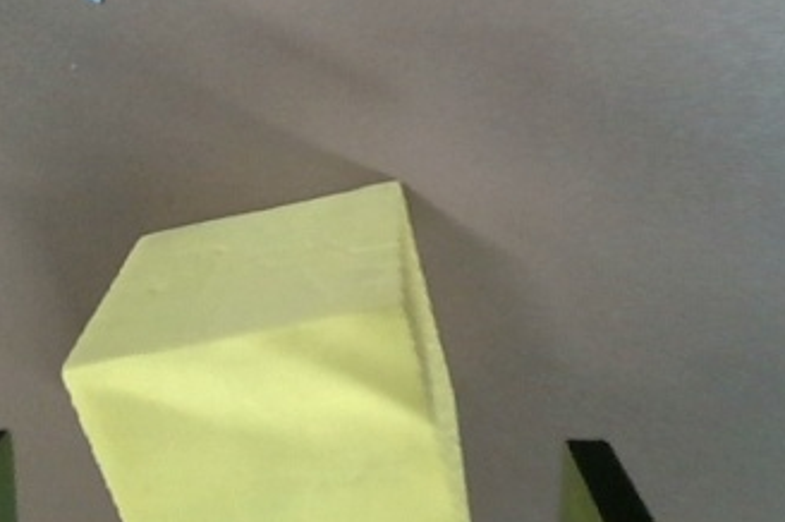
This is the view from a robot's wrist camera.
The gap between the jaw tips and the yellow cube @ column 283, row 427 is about 1.0 cm.
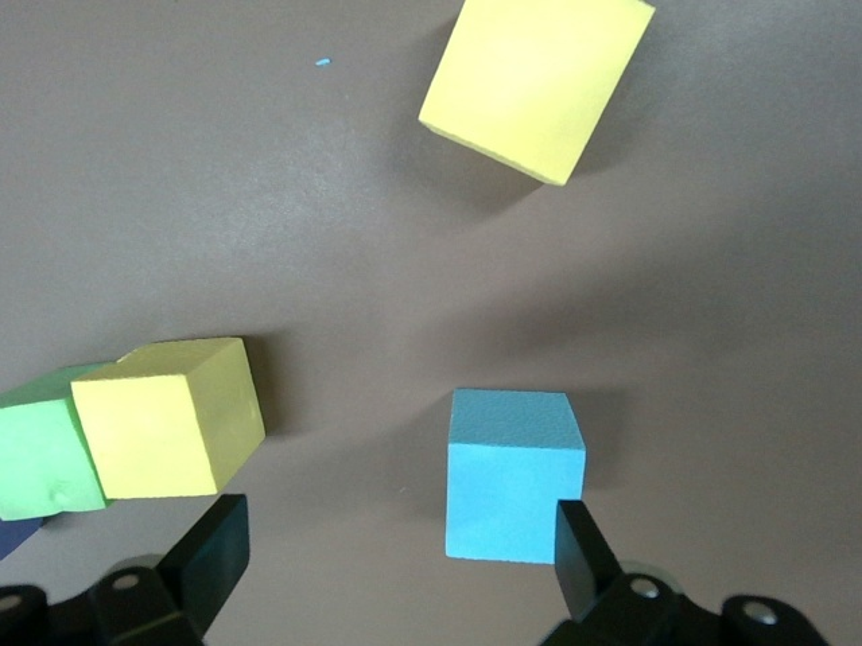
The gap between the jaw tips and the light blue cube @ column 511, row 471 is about 7.9 cm.
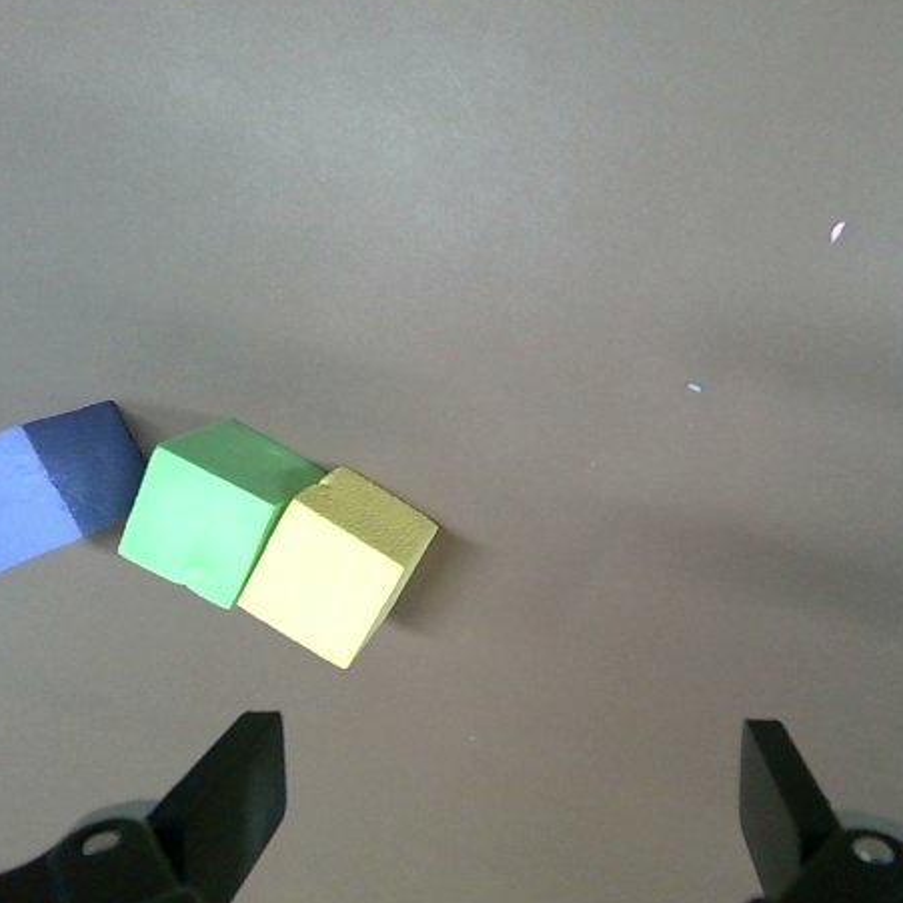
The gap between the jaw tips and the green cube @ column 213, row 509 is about 23.9 cm.
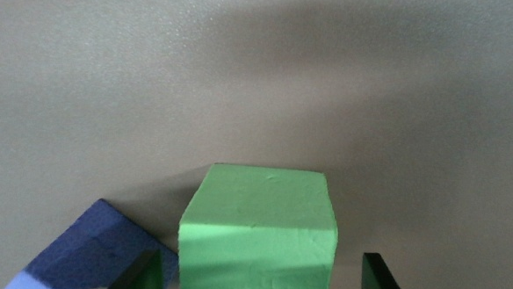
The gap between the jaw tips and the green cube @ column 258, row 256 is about 3.9 cm.
